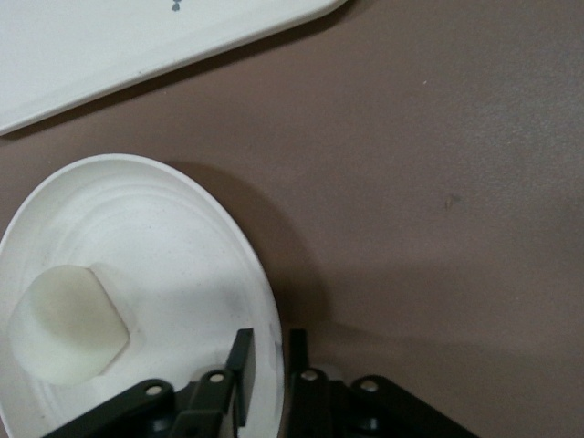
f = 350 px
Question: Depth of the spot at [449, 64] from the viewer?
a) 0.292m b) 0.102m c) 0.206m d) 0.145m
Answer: d) 0.145m

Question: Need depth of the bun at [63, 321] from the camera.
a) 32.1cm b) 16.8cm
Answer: b) 16.8cm

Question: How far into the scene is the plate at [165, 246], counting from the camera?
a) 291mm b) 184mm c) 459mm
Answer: b) 184mm

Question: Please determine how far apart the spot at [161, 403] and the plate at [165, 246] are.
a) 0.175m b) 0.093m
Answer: b) 0.093m

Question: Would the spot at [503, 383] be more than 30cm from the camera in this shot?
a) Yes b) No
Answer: b) No

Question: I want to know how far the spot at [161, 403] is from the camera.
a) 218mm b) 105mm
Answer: b) 105mm

